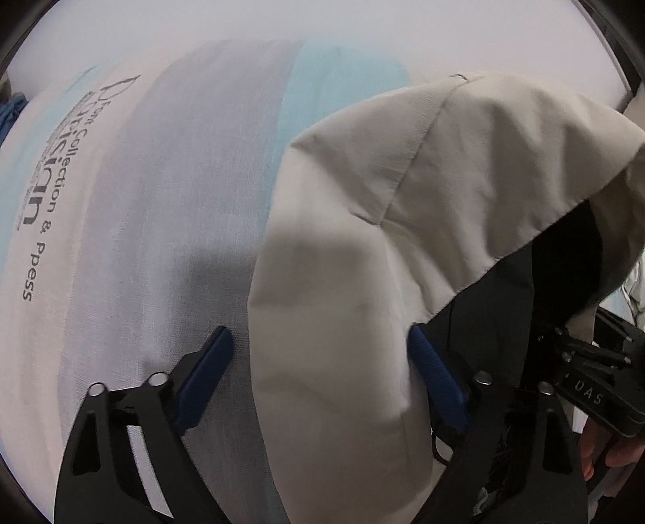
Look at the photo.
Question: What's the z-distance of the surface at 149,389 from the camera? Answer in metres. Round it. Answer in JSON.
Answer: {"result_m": 0.06}

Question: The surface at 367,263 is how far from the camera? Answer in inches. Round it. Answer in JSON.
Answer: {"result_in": 4}

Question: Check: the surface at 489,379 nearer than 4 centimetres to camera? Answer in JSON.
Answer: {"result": false}

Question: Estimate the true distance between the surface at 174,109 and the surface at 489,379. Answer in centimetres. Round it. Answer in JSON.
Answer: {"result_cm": 25}

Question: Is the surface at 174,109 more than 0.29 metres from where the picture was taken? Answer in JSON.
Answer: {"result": false}

